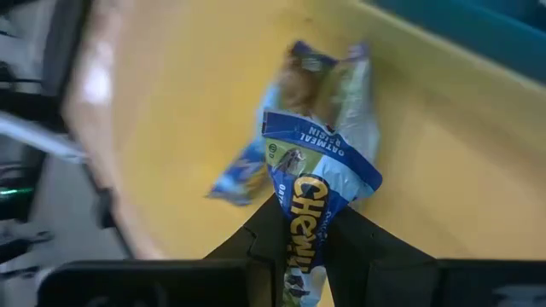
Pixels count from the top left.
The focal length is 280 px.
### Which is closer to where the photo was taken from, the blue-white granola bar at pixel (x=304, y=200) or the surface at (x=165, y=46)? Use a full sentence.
Looking at the blue-white granola bar at pixel (x=304, y=200) and the surface at (x=165, y=46), what sits nearer the lens is the blue-white granola bar at pixel (x=304, y=200).

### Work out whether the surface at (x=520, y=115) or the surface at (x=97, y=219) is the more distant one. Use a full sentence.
Between the surface at (x=97, y=219) and the surface at (x=520, y=115), the one that lies farther from the camera is the surface at (x=97, y=219).

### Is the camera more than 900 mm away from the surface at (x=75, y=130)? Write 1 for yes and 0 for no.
0

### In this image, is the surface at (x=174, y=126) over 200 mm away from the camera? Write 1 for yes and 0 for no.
1

